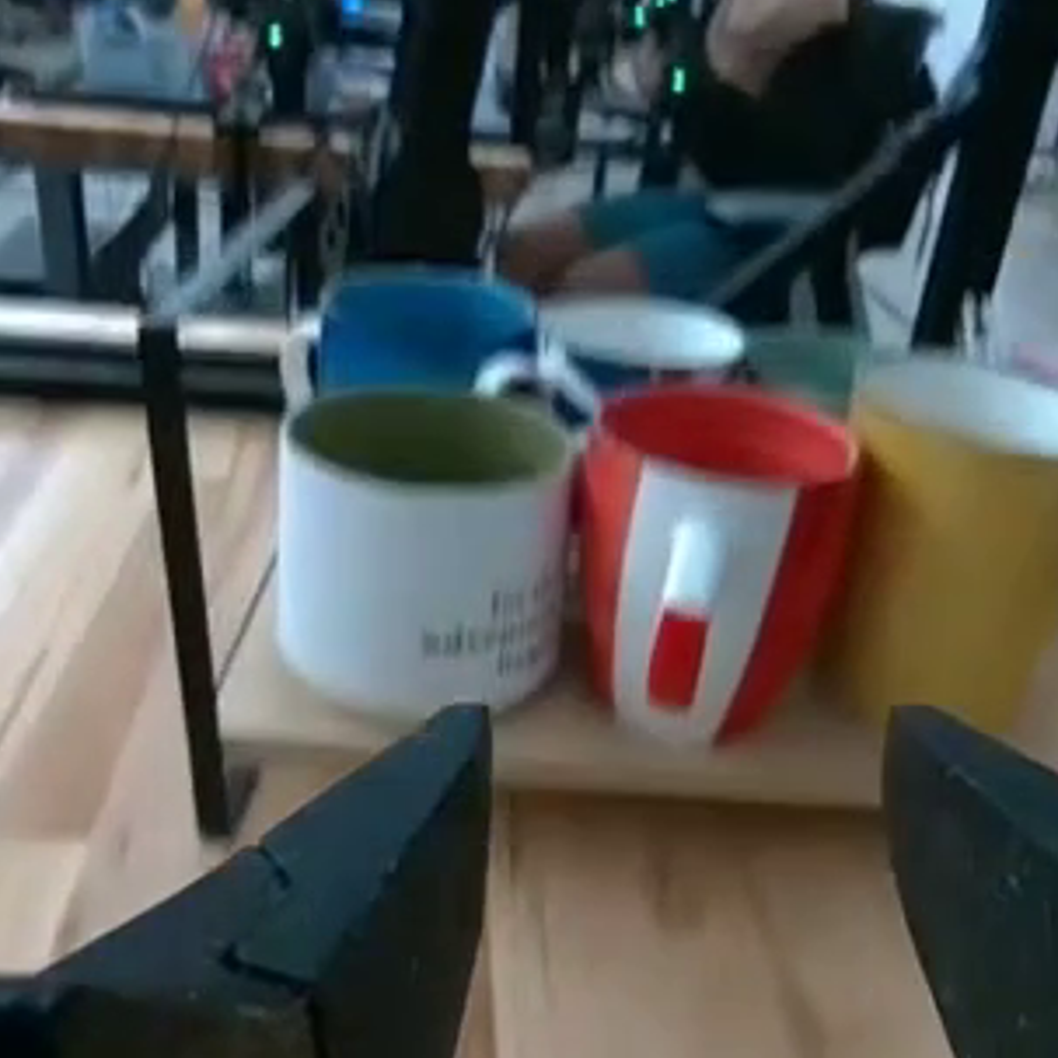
1. Is the width of the red-and-white mug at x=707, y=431 smaller than 50 mm?
no
2. Keeping the camera still, which direction would the red-and-white mug have to move to be centred left-to-right in the image? Answer left or right.
left
